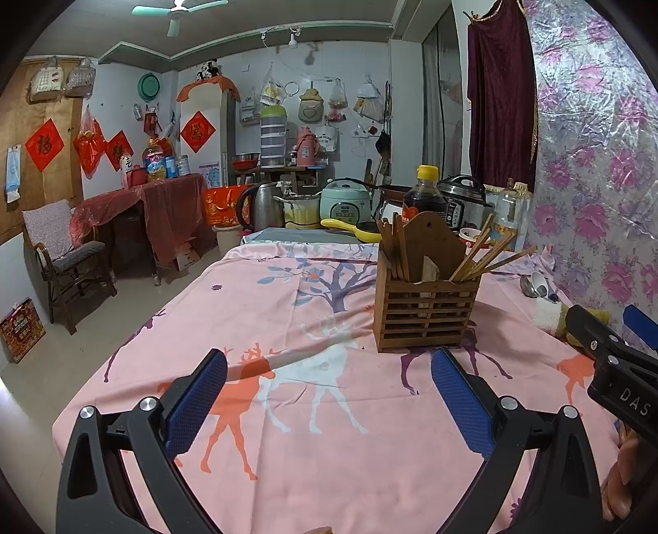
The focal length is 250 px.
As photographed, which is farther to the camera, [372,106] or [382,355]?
[372,106]

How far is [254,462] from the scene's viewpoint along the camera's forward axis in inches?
7.81

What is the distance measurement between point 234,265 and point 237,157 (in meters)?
1.73

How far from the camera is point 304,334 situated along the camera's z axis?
38.5 centimetres

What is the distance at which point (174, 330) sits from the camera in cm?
37.7

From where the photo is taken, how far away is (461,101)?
176.9 cm

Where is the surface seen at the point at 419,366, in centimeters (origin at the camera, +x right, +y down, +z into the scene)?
(12.4, 12.1, 32.4)

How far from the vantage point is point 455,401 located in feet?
0.28

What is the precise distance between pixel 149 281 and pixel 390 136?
2.52 metres

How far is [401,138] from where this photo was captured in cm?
201.0

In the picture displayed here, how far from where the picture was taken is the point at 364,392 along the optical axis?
11.47 inches

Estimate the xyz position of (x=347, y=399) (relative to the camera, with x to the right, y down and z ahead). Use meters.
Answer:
(0.021, 0.145, 0.281)

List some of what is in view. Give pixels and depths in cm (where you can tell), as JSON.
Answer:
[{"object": "slatted wooden utensil holder", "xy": [425, 309], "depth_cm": 33.4}, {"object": "chair", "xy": [62, 254]}, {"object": "pink deer-print tablecloth", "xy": [313, 394], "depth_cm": 28.9}]

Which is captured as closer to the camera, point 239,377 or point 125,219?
point 239,377

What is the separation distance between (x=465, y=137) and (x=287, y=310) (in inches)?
54.42

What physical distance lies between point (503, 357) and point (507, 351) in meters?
0.02

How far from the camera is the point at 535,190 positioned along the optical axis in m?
0.60

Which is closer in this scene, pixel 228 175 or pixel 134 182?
pixel 134 182
